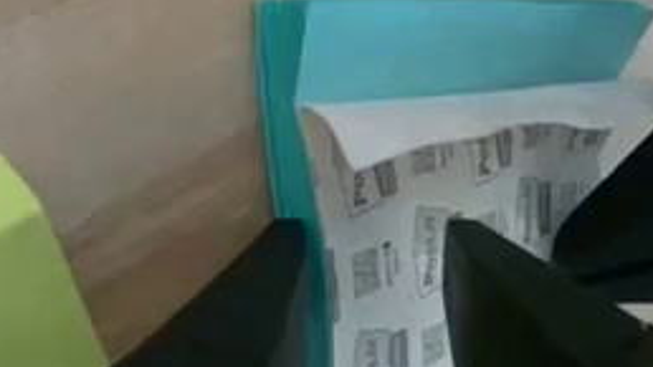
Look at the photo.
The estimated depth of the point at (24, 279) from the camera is 8.7 cm.
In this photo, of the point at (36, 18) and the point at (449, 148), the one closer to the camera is the point at (36, 18).
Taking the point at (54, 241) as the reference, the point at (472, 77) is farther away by 4.3 cm.
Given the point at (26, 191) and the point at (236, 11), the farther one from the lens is the point at (236, 11).
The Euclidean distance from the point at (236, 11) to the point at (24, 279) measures 4.5 cm.
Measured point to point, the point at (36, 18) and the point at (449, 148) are 6.4 cm apart.
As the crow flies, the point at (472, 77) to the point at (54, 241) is 7.2 cm.
